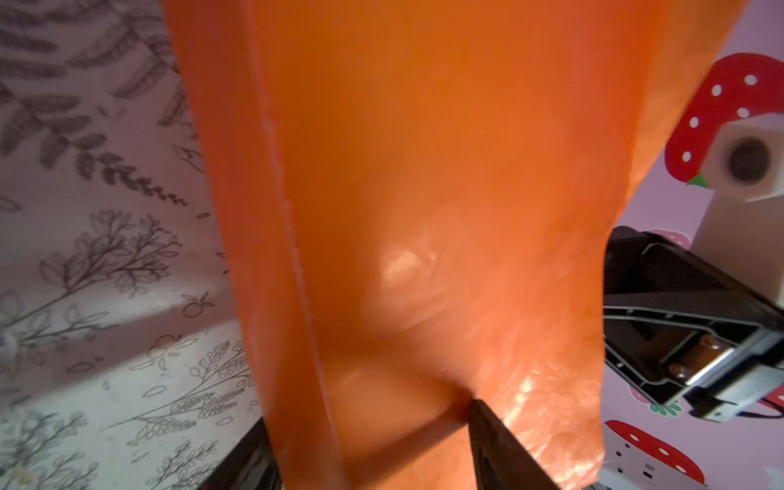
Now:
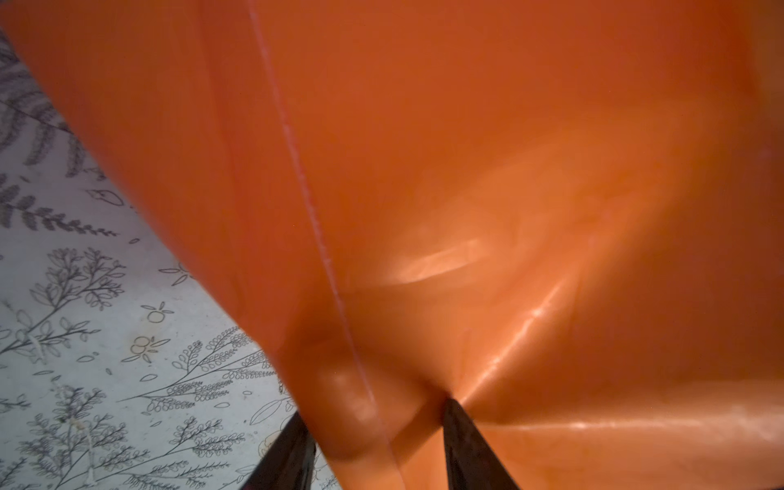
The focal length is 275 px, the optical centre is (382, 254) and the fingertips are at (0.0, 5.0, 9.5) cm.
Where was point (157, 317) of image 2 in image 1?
[194, 310]
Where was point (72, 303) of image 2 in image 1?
[95, 286]
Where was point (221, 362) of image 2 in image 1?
[241, 367]
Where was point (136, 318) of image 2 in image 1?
[169, 311]
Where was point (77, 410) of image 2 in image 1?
[32, 452]
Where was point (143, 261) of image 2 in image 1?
[203, 240]
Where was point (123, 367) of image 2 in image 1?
[128, 377]
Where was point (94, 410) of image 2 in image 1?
[59, 447]
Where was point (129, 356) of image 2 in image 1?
[142, 361]
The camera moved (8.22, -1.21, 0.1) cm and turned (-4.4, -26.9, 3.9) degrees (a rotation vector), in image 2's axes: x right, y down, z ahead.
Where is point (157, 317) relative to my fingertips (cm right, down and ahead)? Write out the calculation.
Match in image 1: (194, 310)
Lens distortion: small
Corrected for the turn = (194, 310) rotated by (4.4, 26.9, -3.9) degrees = (350, 287)
Parallax in x = 350 − 157 = 193 px
Pixels from centre = 350 − 382 = -32 px
Depth = (focal length × move right − pixels from centre × move ahead) / parallax = (275 × 8.22 − (-32) × 0.1) / 193 = (2260.5 − (-3.2)) / 193 = 2263.7 / 193 = 11.7 cm
Right of the camera ≈ -9.6 cm
Down from the camera ≈ 2.5 cm
From the fingertips = (right, down, depth) − fingertips = (-9.6, 2.5, 11.7) − (0.0, 5.0, 9.5) = (-9.6, -2.5, 2.2) cm
If I closed now, would that point be between the fingertips? no
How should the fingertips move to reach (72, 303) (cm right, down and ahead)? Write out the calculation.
Match in image 1: (95, 286)
Lens distortion: small
Corrected for the turn = (95, 286) rotated by (4.4, 26.9, -3.9) degrees = (288, 269)
Parallax in x = 288 − 72 = 216 px
Pixels from centre = 288 − 382 = -94 px
Depth = (focal length × move right − pixels from centre × move ahead) / parallax = (275 × 8.22 − (-94) × 0.1) / 216 = (2260.5 − (-9.4)) / 216 = 2269.9 / 216 = 10.5 cm
Right of the camera ≈ -11.9 cm
Down from the camera ≈ 1.7 cm
From the fingertips = (right, down, depth) − fingertips = (-11.9, 1.7, 10.5) − (0.0, 5.0, 9.5) = (-11.9, -3.3, 1.0) cm
If I closed now, would that point be between the fingertips? no
